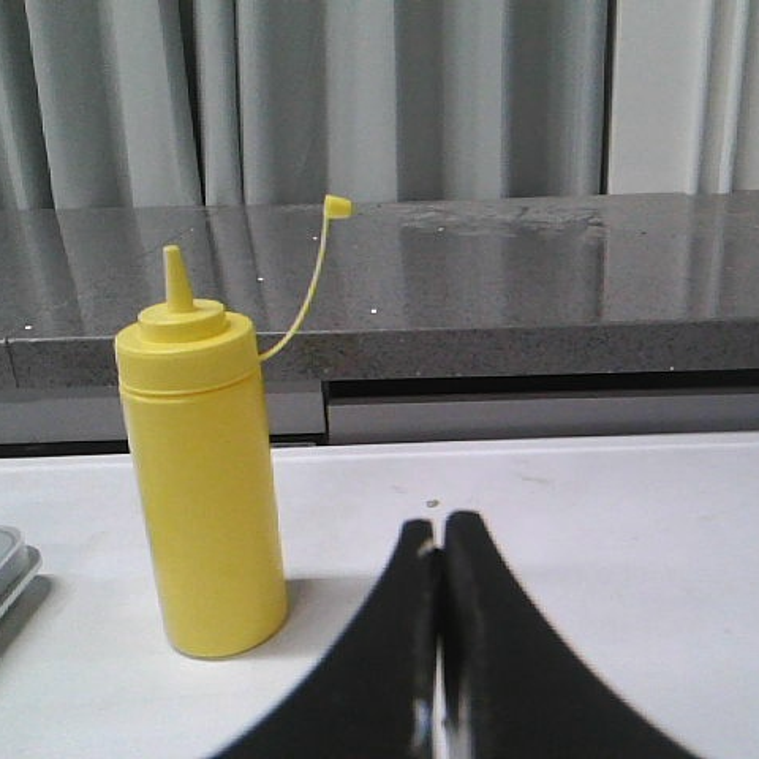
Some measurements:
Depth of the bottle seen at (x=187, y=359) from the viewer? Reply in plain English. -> 12.7 in, roughly.
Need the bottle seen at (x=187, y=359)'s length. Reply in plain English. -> It's about 7.7 in long.
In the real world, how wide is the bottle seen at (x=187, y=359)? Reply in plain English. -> That'd be about 2.3 in.
